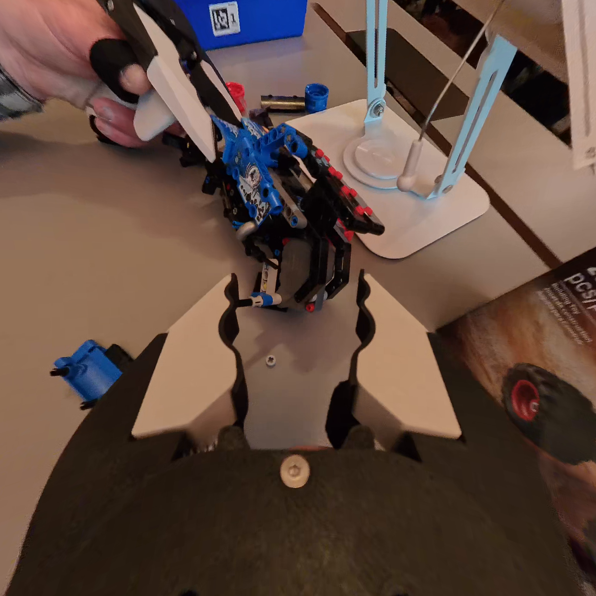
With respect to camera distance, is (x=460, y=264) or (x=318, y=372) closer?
(x=318, y=372)

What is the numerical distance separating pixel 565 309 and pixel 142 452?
181mm

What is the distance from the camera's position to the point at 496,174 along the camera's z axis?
0.997 ft

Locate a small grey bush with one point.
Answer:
[271,361]

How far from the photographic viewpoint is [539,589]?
0.037m

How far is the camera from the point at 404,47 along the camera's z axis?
1.382 feet

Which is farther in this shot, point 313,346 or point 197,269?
point 197,269

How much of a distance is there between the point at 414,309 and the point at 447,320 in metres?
0.030

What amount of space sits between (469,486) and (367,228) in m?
0.111

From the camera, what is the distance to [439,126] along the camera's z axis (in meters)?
0.337

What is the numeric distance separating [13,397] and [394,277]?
30.4 centimetres

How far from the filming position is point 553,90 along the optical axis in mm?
1369

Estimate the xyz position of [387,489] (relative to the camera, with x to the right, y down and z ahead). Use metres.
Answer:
(0.017, 0.036, 0.047)

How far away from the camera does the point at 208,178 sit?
193mm

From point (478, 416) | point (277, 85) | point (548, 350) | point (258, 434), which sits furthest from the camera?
point (277, 85)

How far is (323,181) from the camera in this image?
13.6 cm

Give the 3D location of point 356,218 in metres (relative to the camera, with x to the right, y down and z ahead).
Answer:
(0.029, -0.040, 0.127)

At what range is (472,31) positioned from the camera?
1.587 m
